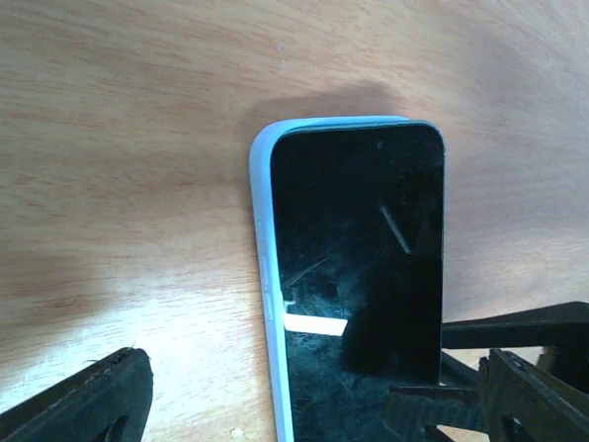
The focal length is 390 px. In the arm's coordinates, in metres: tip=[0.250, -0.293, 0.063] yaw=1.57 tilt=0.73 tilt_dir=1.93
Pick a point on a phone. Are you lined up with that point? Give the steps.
Phone: pixel (348, 188)
Where the gripper would land if lowered straight down: (219, 305)
Gap right in the picture ≈ 0.040 m
Gap up in the picture ≈ 0.040 m
Picture right, in the arm's axes = (cos(yaw), sin(yaw)) = (cos(1.57), sin(1.57)) = (0.001, 1.000)
Picture up, in the arm's axes = (-sin(yaw), cos(yaw)) = (-1.000, 0.001)
Move = gap right × picture right + gap up × picture up = 0.040 × (0.001, 1.000) + 0.040 × (-1.000, 0.001) = (-0.040, 0.040) m
New position = tip + move = (0.250, -0.293) + (-0.040, 0.040) = (0.210, -0.253) m
Distance to move = √((-0.040)² + 0.040²) = 0.057 m
Lined up (within 0.02 m)? 0.057 ≥ 0.02, so no
